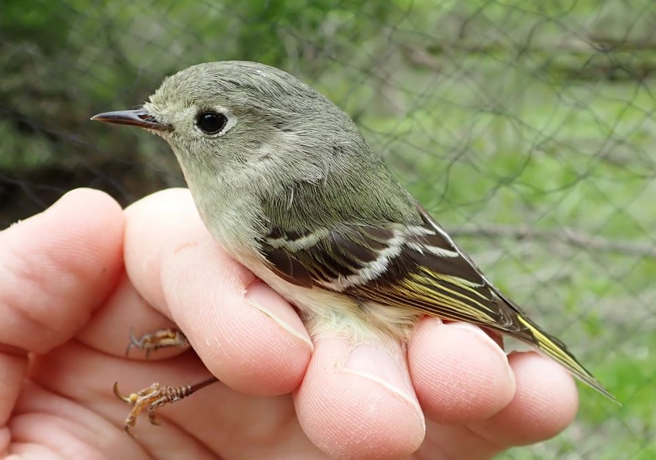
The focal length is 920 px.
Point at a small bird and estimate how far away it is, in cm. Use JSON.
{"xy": [316, 212], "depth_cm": 14.2}
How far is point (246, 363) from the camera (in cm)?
12.9
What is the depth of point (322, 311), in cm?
14.1
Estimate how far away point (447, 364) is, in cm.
13.3
